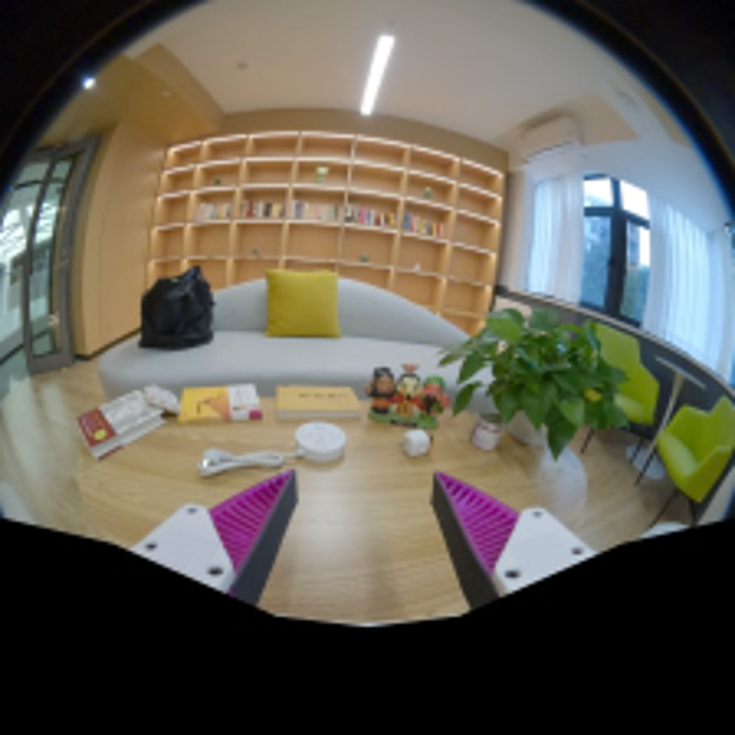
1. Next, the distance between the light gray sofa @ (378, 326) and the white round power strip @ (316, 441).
Approx. 115.1cm
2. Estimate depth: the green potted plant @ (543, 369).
Approx. 49.0cm
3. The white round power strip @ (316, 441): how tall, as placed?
Approx. 2.9cm
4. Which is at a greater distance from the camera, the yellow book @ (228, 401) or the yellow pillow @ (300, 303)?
The yellow pillow
